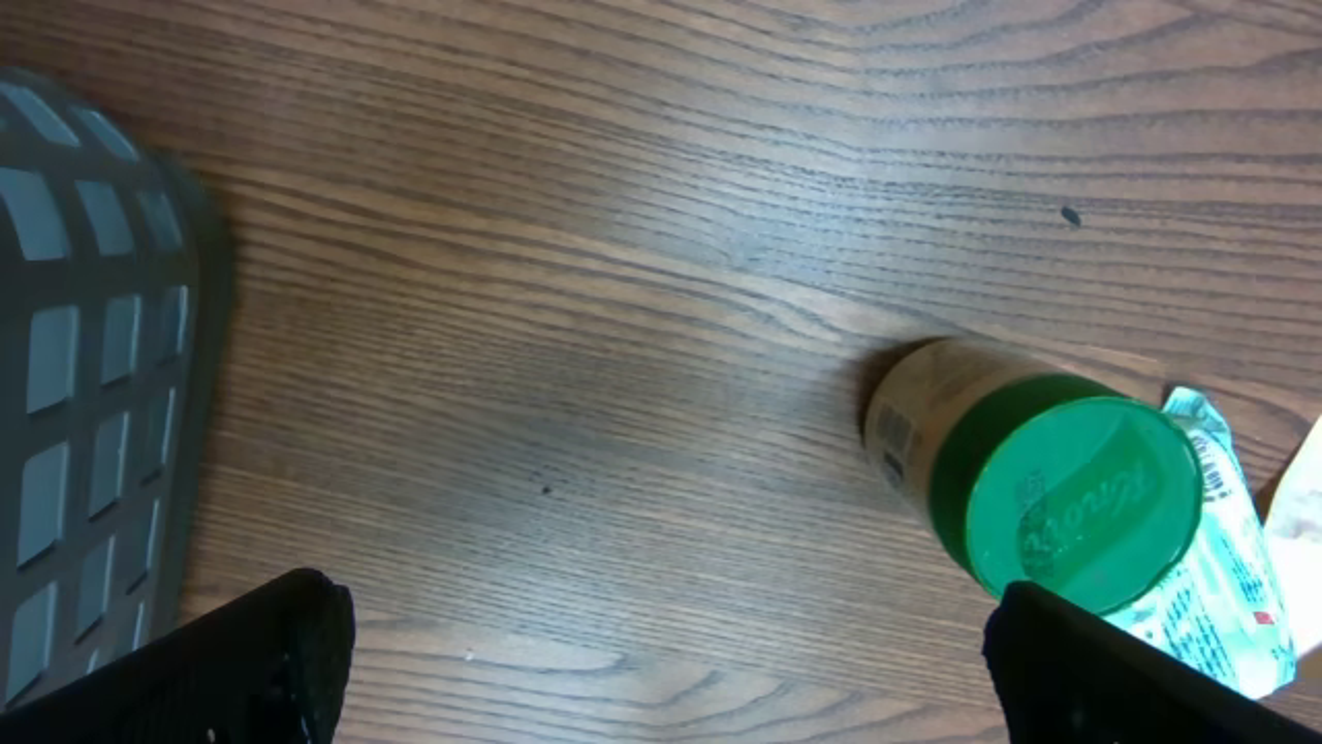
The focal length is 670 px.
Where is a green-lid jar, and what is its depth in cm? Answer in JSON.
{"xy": [1044, 468], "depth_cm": 17.5}
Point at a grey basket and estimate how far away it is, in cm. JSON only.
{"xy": [108, 220], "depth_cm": 15.8}
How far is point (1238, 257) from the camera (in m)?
0.249
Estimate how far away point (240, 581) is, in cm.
26.1
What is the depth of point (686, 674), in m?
0.279
